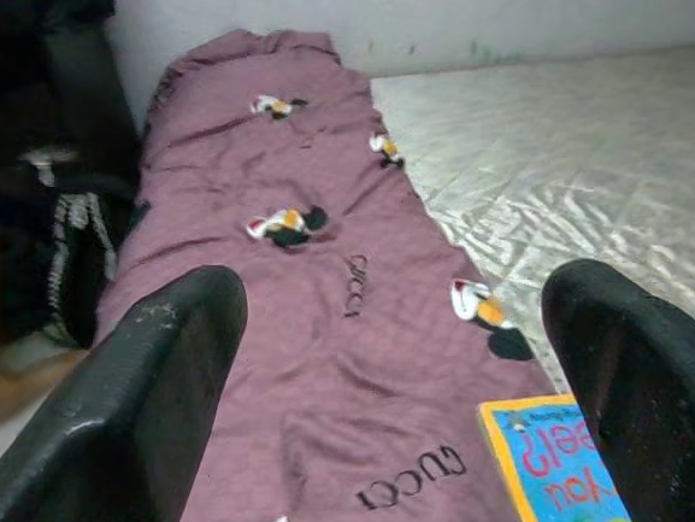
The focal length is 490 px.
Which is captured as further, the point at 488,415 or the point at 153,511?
the point at 488,415

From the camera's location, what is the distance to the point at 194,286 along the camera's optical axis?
85 millimetres

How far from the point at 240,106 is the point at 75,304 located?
556 millimetres

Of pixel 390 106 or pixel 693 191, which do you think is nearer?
pixel 693 191

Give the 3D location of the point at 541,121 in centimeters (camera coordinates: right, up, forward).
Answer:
(43.2, 31.1, 107.7)

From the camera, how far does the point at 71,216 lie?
1.031 m

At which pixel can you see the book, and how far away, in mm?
[567,481], 401 mm

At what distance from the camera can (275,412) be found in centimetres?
46.9

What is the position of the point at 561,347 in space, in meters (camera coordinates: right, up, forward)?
(0.042, -0.017, 0.094)

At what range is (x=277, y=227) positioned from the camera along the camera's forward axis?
0.725 meters

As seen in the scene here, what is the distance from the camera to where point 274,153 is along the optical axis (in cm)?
93.5

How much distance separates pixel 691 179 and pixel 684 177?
0.036 ft

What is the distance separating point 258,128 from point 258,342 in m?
0.606

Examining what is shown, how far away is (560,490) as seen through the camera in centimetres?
39.5

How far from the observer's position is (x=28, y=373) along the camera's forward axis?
102.2 cm

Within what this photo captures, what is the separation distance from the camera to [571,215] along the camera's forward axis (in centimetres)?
76.4

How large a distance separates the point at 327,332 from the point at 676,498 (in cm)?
50.5

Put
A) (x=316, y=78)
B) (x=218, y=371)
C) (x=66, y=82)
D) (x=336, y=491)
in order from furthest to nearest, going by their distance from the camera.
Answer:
1. (x=316, y=78)
2. (x=66, y=82)
3. (x=336, y=491)
4. (x=218, y=371)
